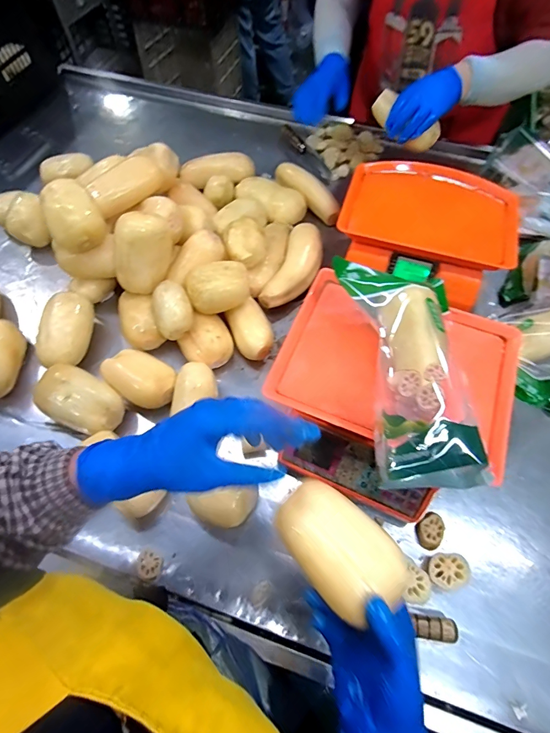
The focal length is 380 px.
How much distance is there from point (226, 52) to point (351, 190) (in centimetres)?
161.4

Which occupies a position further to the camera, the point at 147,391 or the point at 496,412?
the point at 147,391

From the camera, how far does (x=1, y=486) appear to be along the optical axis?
11.49 inches

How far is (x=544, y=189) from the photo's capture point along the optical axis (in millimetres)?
794

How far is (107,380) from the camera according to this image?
568 millimetres

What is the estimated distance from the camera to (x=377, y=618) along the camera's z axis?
0.283m

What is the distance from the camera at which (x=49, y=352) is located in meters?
0.576

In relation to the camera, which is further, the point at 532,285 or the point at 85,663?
the point at 532,285

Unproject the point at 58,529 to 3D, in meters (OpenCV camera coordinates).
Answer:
(-0.183, 0.138, 0.323)

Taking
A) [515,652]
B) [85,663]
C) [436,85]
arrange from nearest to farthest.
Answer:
[85,663] < [515,652] < [436,85]

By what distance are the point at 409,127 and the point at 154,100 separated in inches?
28.34

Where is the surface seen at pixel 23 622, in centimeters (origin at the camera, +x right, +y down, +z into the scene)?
(-13.5, 13.7, 20.4)

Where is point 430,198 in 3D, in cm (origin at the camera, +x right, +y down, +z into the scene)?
(27.8, -30.1, 68.1)

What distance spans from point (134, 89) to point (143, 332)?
842 mm

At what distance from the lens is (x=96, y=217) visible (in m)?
0.584

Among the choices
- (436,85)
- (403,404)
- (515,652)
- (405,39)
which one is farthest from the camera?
(405,39)

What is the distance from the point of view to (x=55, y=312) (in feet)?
1.972

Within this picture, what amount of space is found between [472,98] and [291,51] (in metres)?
1.854

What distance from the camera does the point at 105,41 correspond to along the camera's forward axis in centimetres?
214.6

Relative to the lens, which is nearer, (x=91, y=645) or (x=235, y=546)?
(x=91, y=645)

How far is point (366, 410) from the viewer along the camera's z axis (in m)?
0.468

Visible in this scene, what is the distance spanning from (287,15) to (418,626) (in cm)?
276.0

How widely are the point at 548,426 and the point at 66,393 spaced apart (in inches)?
29.44
